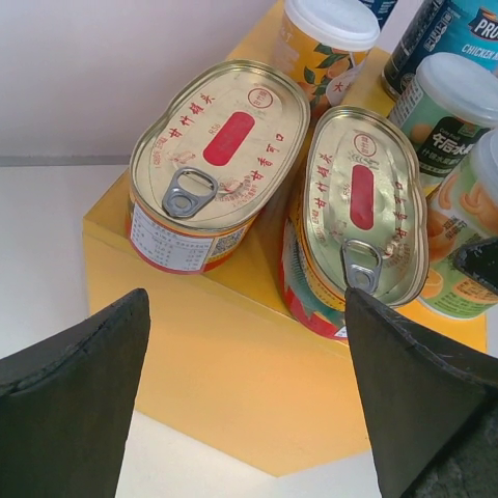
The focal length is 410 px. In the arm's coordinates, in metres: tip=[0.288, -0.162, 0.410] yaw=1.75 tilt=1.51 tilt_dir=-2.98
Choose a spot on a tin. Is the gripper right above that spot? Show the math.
Tin: pixel (480, 30)
Going straight down, the gripper lands at: (152, 464)
Offset right in the picture ≈ 0.172 m
Offset up in the picture ≈ 0.237 m
Picture right, in the arm's axes = (cos(yaw), sin(yaw)) = (cos(1.75), sin(1.75)) = (-0.178, 0.984)
Picture up, in the arm's axes = (-sin(yaw), cos(yaw)) = (-0.984, -0.178)
Move = offset right × picture right + offset up × picture up = 0.172 × (-0.178, 0.984) + 0.237 × (-0.984, -0.178) = (-0.264, 0.127) m
Goal = tip + move = (0.288, -0.162) + (-0.264, 0.127) = (0.024, -0.035) m
Length of the move = √((-0.264)² + 0.127²) = 0.293 m
Lined up (within 0.02 m)? 0.293 ≥ 0.02, so no
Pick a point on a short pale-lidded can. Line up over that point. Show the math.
Short pale-lidded can: pixel (356, 223)
Going straight down, the gripper lands at: (152, 464)
Offset right in the picture ≈ 0.062 m
Offset up in the picture ≈ 0.060 m
Picture right, in the arm's axes = (cos(yaw), sin(yaw)) = (cos(1.75), sin(1.75)) = (-0.178, 0.984)
Picture up, in the arm's axes = (-sin(yaw), cos(yaw)) = (-0.984, -0.178)
Move = offset right × picture right + offset up × picture up = 0.062 × (-0.178, 0.984) + 0.060 × (-0.984, -0.178) = (-0.070, 0.050) m
Goal = tip + move = (0.288, -0.162) + (-0.070, 0.050) = (0.218, -0.112) m
Length of the move = √((-0.070)² + 0.050²) = 0.086 m
Lined up to begin with (within 0.02 m)? 0.086 ≥ 0.02, so no
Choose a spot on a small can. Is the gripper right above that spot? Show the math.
Small can: pixel (209, 165)
Going straight down, the gripper lands at: (152, 464)
Offset right in the picture ≈ -0.017 m (measured parallel to the ground, though from here the point appears right of the landing spot)
Offset up in the picture ≈ 0.079 m
Picture right, in the arm's axes = (cos(yaw), sin(yaw)) = (cos(1.75), sin(1.75)) = (-0.178, 0.984)
Picture up, in the arm's axes = (-sin(yaw), cos(yaw)) = (-0.984, -0.178)
Move = offset right × picture right + offset up × picture up = -0.017 × (-0.178, 0.984) + 0.079 × (-0.984, -0.178) = (-0.075, -0.031) m
Goal = tip + move = (0.288, -0.162) + (-0.075, -0.031) = (0.213, -0.193) m
Length of the move = √((-0.075)² + (-0.031)²) = 0.081 m
Lined up (within 0.02 m)? 0.081 ≥ 0.02, so no
